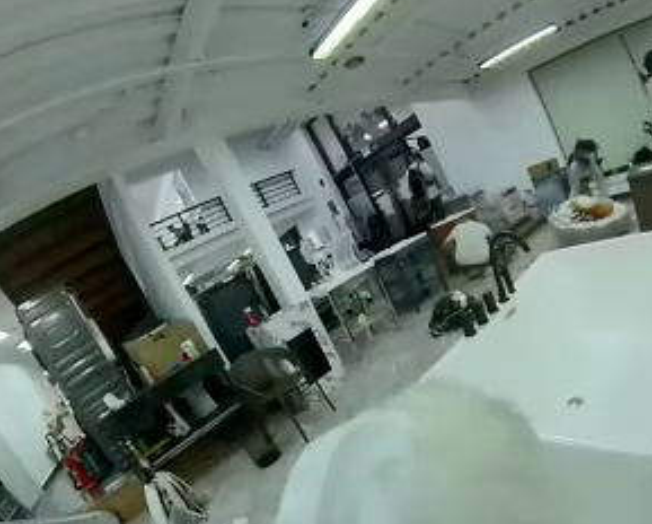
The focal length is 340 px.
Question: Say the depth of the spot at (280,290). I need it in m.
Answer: The spot at (280,290) has a depth from the camera of 3.311 m.

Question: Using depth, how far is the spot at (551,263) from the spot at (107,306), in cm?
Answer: Measured point to point, the spot at (551,263) and the spot at (107,306) are 451.6 cm apart.

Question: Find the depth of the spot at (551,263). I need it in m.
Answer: The distance between the lens and the spot at (551,263) is 1.648 m.

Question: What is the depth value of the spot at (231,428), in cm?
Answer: In this image, the depth of the spot at (231,428) is roughly 269.8 cm.

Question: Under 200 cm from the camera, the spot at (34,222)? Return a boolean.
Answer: False

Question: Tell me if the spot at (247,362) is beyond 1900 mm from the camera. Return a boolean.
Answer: True

